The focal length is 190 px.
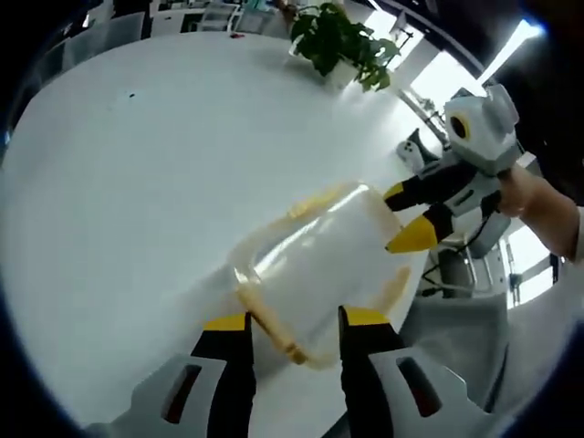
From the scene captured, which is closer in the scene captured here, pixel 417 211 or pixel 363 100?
pixel 417 211

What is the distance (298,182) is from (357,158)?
0.175 metres

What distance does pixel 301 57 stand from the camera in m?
0.615

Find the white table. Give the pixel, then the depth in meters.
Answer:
(137, 182), 0.163 meters

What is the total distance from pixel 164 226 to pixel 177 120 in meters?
0.173

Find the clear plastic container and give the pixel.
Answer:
(319,265)

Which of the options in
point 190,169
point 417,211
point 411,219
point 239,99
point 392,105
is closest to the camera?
point 190,169

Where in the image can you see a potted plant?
(342, 41)

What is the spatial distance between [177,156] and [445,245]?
133.3cm

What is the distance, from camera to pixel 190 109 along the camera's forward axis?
0.243 m

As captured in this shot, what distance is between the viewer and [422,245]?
14.3cm

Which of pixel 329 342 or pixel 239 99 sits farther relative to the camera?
pixel 239 99

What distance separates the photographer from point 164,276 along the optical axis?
0.143m

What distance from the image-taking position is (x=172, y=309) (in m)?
0.133

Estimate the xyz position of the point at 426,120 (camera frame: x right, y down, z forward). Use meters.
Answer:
(2.096, -1.593, 2.316)

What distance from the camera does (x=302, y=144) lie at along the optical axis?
0.311 meters

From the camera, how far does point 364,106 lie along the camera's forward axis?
59.7cm

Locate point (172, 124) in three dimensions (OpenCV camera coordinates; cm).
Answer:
(-18.3, -14.0, 21.7)

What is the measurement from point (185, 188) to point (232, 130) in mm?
123

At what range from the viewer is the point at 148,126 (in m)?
0.196
